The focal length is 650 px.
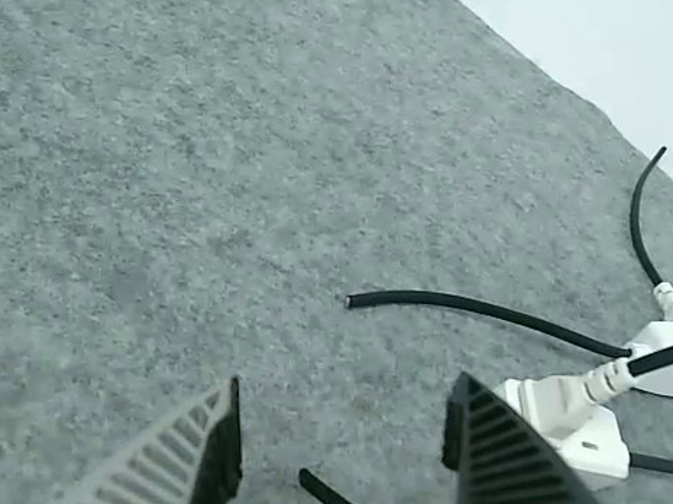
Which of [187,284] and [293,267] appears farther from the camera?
[293,267]

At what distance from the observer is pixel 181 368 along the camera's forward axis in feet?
0.67

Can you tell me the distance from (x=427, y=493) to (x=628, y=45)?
32.5cm

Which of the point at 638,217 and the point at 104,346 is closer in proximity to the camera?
the point at 104,346

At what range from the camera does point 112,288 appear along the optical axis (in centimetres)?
21.0

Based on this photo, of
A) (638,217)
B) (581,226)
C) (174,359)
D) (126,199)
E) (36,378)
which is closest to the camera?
(36,378)

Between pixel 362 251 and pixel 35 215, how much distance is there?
124mm

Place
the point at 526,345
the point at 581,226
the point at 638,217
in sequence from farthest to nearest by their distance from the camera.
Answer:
the point at 638,217 → the point at 581,226 → the point at 526,345

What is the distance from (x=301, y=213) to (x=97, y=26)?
12.2 centimetres

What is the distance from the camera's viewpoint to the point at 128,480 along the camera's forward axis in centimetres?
9.2

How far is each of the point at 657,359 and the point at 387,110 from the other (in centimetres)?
19.1

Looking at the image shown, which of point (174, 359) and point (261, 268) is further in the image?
point (261, 268)

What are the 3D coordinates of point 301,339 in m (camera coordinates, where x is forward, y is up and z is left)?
(0.228, -0.031, 0.012)

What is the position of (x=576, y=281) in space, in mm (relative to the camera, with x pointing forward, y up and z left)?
(318, -14, -115)

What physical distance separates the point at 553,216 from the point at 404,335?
0.14 m

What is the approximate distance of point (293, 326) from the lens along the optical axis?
0.23 meters

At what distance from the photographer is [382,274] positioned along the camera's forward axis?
0.869ft

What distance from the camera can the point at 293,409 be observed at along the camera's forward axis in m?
0.21

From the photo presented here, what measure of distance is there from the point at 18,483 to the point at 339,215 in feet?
0.52

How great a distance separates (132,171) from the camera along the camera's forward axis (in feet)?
0.80

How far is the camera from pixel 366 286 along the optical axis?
257 mm

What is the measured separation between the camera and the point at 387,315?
0.828ft

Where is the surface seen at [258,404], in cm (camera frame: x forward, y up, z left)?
(20.6, -4.9, 2.5)
